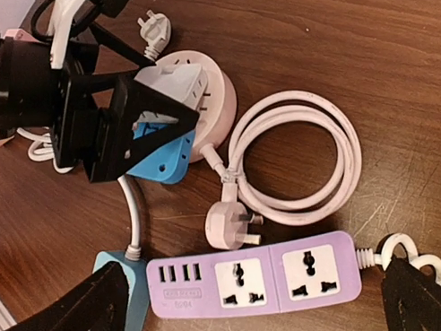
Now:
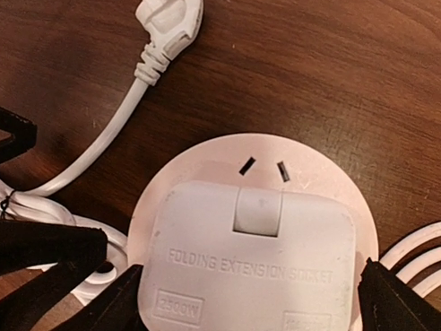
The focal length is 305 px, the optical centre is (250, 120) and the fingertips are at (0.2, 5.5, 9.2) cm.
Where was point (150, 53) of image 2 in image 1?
[147, 49]
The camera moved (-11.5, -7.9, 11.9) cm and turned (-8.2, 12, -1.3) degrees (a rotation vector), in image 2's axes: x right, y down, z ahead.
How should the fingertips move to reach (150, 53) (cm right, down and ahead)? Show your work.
Match in image 1: (147, 49)
Lens distortion: too large to triangulate
Depth ~ 14.2 cm
Right of the camera ~ -5.0 cm
Down from the camera ~ -3.3 cm
Offset = (right, down, depth) - fingertips = (-5.0, -3.3, 14.2) - (0.2, 5.5, 9.2) = (-5.2, -8.8, 5.0) cm
Would the fingertips close on that exact spot? no
